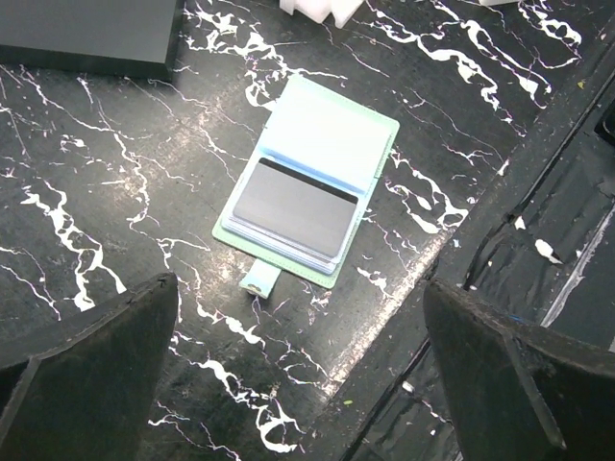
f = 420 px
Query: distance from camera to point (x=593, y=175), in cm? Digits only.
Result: 37.7
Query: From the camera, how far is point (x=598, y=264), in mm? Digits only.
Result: 352
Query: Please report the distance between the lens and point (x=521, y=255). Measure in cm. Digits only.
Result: 35.1
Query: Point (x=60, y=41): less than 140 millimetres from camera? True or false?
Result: false
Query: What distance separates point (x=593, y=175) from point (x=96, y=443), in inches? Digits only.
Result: 17.0
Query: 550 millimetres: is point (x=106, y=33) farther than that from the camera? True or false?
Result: false
